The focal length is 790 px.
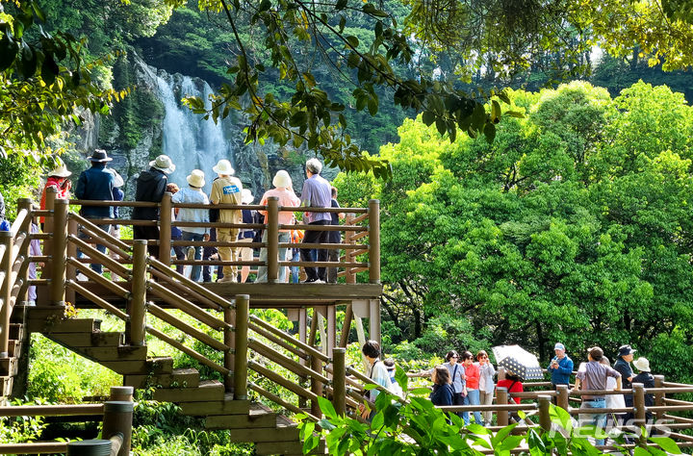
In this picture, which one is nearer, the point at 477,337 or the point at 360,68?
the point at 360,68

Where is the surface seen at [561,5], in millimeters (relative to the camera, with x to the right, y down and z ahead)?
(2153, -2230, 7887)

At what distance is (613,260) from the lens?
2398cm

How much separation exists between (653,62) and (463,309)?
17.6 metres

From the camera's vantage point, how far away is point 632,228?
24969 millimetres

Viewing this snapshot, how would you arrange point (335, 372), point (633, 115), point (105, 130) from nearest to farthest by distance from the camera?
point (335, 372) < point (633, 115) < point (105, 130)

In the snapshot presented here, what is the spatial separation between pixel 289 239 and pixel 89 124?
25999 mm

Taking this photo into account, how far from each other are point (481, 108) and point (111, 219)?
251 inches

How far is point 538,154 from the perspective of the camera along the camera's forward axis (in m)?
26.6

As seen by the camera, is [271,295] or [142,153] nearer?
[271,295]

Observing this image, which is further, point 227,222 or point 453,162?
point 453,162

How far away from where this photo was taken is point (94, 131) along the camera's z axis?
116ft

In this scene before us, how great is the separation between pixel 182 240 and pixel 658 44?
5.87 meters

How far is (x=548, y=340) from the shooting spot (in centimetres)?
2580

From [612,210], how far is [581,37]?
18219 mm

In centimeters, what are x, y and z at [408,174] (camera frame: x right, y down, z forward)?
(217, -187, 2758)

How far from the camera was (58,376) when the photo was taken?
35.0ft

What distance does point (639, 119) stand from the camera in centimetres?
2612

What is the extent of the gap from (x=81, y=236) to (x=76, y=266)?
2.87 metres

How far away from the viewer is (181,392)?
24.8 ft

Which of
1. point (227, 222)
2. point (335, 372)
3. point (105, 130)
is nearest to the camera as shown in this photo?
point (335, 372)

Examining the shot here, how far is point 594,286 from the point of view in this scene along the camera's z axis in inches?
930

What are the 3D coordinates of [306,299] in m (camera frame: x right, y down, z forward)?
(-0.55, 0.99, 10.85)
